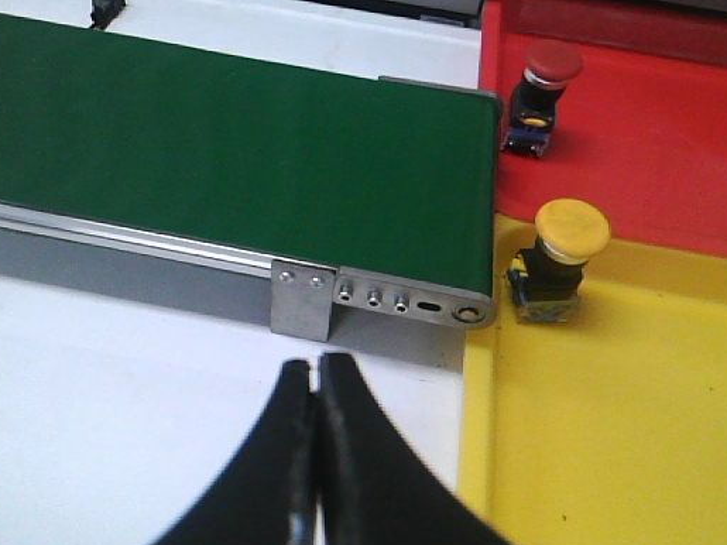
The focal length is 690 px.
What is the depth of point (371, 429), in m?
0.087
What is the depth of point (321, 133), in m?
0.408
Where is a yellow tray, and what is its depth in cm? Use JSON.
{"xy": [628, 451], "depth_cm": 36.4}
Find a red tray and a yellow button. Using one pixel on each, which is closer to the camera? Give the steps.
Red tray: at (671, 153), depth ≈ 50.8 cm
Yellow button: at (571, 233), depth ≈ 35.9 cm
Comparison: 35.9 < 50.8
Closer to the camera: yellow button
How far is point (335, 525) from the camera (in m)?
0.084
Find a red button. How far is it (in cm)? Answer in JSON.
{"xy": [551, 68], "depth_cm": 44.4}
